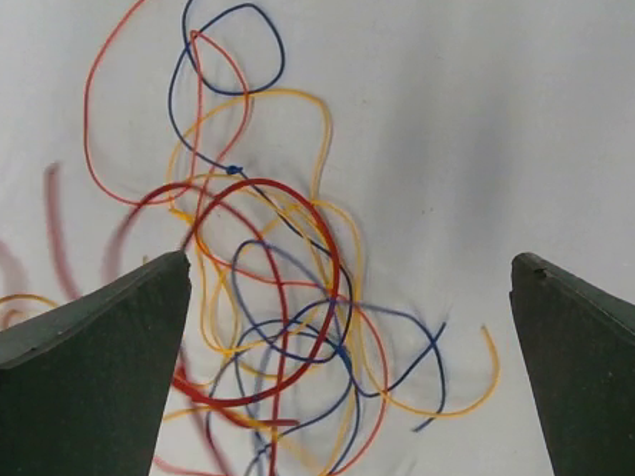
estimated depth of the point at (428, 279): 29 cm
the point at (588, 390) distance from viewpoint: 10 cm
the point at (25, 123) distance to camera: 37 cm
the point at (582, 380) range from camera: 10 cm
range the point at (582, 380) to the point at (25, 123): 37 cm
